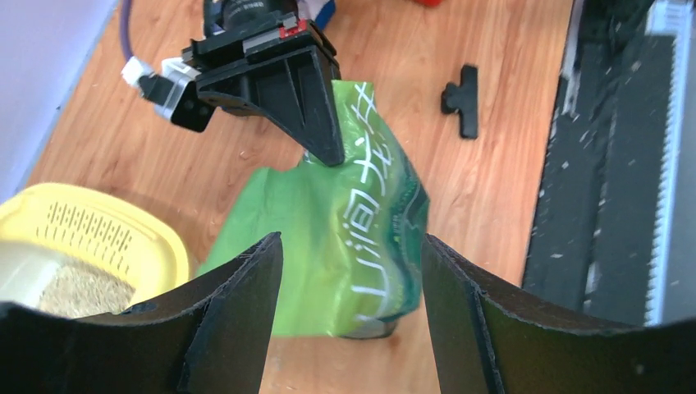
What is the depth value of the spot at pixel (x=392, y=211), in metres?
0.288 m
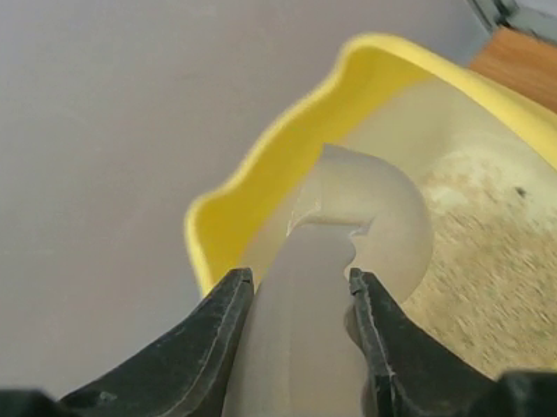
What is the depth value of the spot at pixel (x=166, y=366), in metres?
0.089 m
